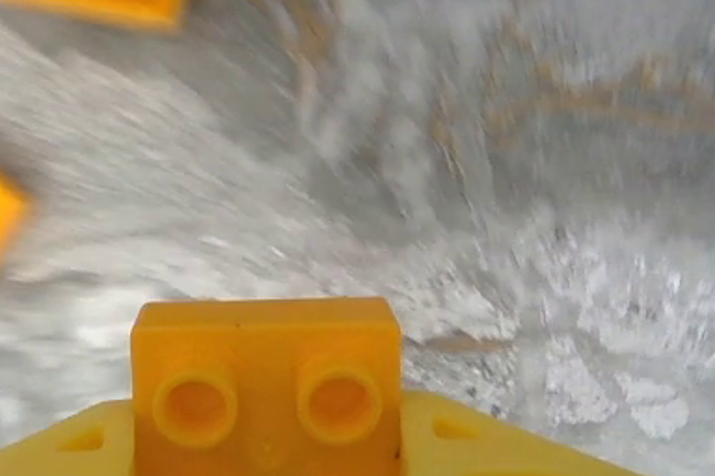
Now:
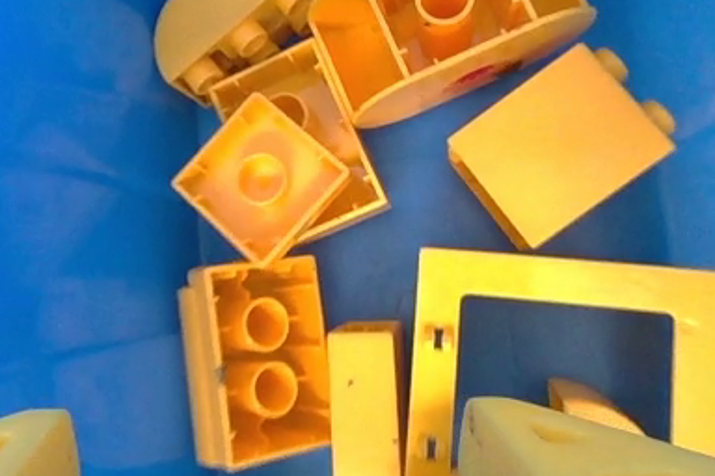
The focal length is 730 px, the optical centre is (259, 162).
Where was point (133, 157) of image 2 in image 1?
out of view
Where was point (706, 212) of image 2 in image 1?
out of view
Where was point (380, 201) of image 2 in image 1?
out of view
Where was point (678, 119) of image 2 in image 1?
out of view
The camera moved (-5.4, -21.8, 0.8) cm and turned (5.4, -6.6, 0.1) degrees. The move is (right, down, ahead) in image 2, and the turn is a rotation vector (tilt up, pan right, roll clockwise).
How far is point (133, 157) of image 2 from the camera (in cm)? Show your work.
Same point in image 1: out of view, so can't triangulate
Depth by eye ~ 17.6 cm
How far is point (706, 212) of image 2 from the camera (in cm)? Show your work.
Same point in image 1: out of view, so can't triangulate
Depth by eye ~ 15.8 cm
